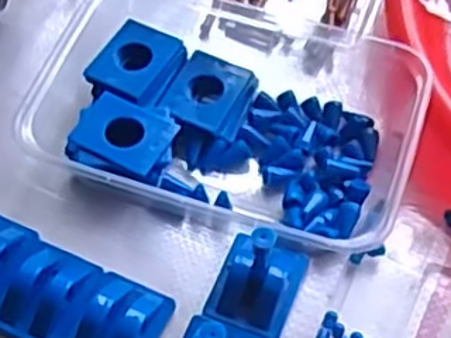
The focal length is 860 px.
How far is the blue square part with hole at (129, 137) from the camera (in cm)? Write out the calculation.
Edge pixels: (72, 128), (171, 160)
True size ≈ 4.7 cm
Size in the image = sqrt((171 - 72)^2 + (160 - 128)^2) = 104 px
Distance from the camera = focal length * true size / size in the image = 860 * 4.7 / 104 = 38.9 cm
